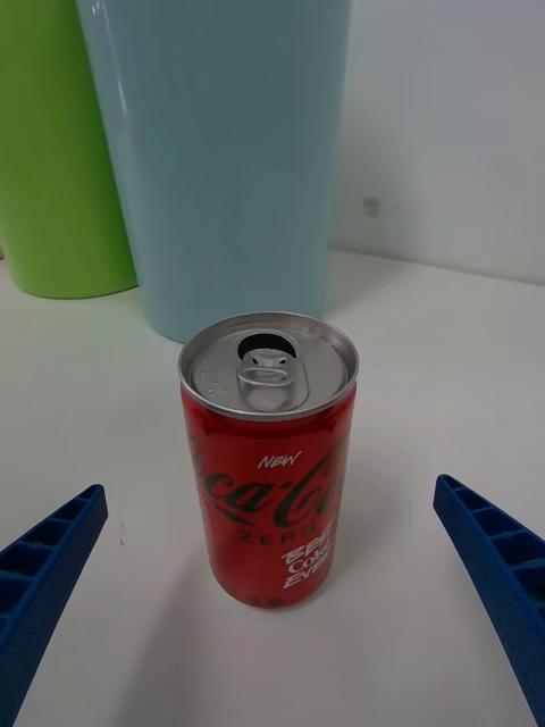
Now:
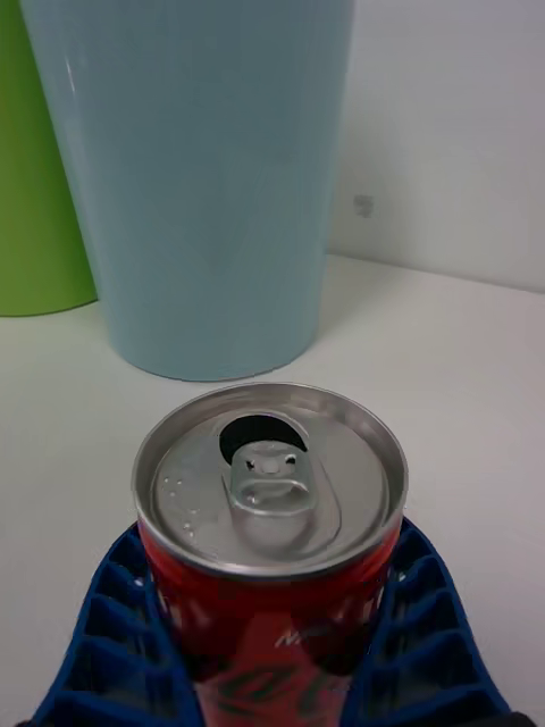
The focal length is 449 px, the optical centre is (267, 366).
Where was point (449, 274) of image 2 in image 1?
[449, 267]
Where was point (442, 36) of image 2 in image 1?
[435, 56]
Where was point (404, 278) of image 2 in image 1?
[407, 271]
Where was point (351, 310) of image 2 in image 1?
[356, 296]
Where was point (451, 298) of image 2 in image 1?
[448, 286]
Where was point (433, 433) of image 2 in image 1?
[418, 391]
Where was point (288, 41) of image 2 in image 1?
[290, 67]
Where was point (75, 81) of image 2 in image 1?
[126, 102]
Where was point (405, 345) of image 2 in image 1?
[402, 324]
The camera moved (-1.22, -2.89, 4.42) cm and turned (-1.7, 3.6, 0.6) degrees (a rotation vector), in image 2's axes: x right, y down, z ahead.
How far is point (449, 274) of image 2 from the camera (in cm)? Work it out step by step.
Match in image 1: (449, 267)
Lens distortion: small
Without the rotation = (449, 267) rotated by (1.7, -3.6, -0.6) degrees = (417, 254)
Disparity in x = 417 − 449 = -32 px
Pixels from centre = 417 − 267 = 150 px
Depth = (focal length × move right − pixels from centre × move ahead) / disparity = (449 × (-1.22) − 150 × 4.42) / (-32) = (-547.78 − 663) / (-32) = -1210.78 / (-32) = 37.8 cm
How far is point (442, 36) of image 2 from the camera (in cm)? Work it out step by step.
Match in image 1: (435, 56)
Lens distortion: too large to triangulate
Depth ≈ 30.3 cm
